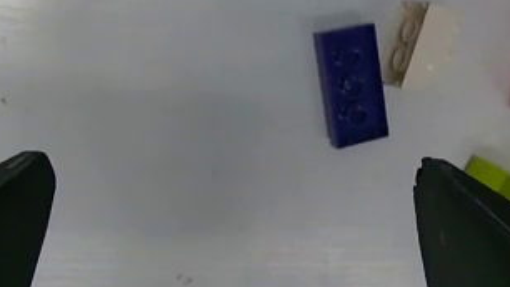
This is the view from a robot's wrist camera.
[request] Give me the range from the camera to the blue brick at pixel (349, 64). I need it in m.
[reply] 0.35
